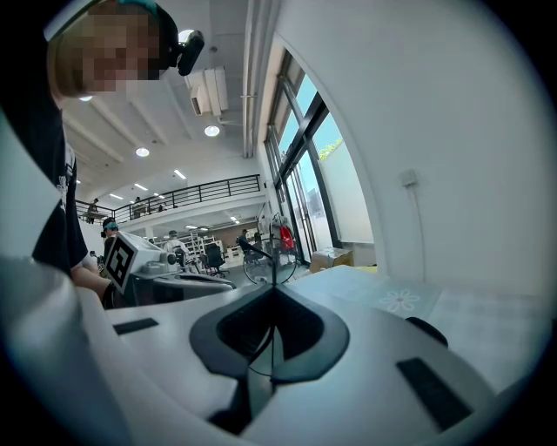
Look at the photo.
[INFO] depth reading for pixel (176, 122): 3.52 m
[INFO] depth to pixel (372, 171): 0.83 m
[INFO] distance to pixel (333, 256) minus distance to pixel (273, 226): -2.39 m
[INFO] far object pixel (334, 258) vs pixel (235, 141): Pixel (235, 141)
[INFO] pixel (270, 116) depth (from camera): 3.77 m
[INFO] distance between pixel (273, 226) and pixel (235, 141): 4.49 m
